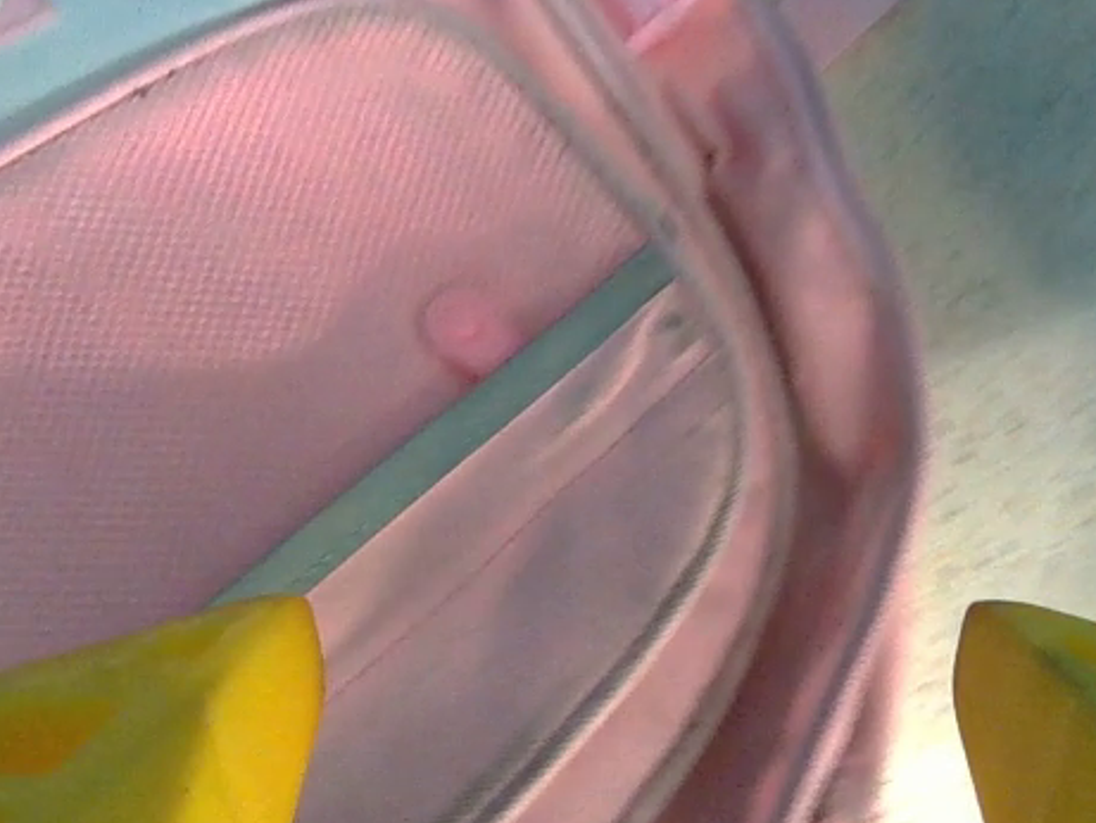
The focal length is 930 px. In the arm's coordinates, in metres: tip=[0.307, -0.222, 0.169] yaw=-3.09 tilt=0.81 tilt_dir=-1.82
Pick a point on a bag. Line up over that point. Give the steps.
Bag: at (372, 234)
Going straight down, the gripper lands at: (509, 623)
Offset right in the image ~ -0.028 m
Offset up in the image ~ 0.074 m
Image right, in the arm's axes = (cos(yaw), sin(yaw)) = (cos(-3.09), sin(-3.09)) = (-0.999, -0.052)
Image up, in the arm's axes = (-sin(yaw), cos(yaw)) = (0.052, -0.999)
Move = offset right * image right + offset up * image up = -0.028 * (-0.999, -0.052) + 0.074 * (0.052, -0.999) = (0.032, -0.072) m
Target = tip + move = (0.307, -0.222) + (0.032, -0.072) = (0.339, -0.294) m
Length of the move = sqrt(0.032**2 + (-0.072)**2) = 0.079 m
Lined up before the move (within 0.02 m)? 0.079 >= 0.02, so no
